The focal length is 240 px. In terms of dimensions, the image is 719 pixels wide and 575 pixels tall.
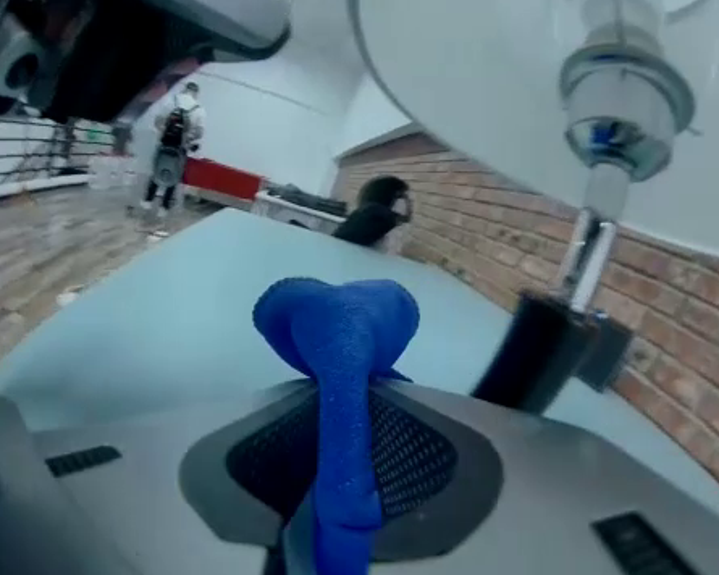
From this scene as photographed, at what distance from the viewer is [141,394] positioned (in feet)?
0.361

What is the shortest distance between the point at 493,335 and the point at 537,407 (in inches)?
16.05

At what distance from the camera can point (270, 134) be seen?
132.01 inches

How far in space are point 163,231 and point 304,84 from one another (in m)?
3.124

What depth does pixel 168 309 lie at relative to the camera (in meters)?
0.185

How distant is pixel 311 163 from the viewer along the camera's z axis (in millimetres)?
3698

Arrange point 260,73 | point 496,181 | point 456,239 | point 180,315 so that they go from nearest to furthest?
point 180,315 < point 496,181 < point 456,239 < point 260,73

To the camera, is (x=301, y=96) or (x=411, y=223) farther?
(x=301, y=96)

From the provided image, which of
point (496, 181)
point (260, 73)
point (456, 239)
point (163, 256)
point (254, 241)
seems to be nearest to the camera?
point (163, 256)

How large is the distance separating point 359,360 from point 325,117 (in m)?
4.380

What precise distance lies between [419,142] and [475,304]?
1.193 metres

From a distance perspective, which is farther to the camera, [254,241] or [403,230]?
[403,230]

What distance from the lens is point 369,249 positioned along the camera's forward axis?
807 millimetres

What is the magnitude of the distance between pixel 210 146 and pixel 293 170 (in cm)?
145.9

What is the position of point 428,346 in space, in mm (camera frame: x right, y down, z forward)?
(91, 78, 316)

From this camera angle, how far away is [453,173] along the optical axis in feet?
3.303

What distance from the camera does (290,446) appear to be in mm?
80

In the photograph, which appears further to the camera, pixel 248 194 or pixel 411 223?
pixel 248 194

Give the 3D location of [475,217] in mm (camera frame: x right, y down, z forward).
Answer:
(439, -256, 849)

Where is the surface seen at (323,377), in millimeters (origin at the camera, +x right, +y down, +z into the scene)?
(-14, 37, 99)

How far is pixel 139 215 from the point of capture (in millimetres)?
2179

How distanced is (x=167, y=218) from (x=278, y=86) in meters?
2.705

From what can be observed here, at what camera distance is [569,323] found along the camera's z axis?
74 mm
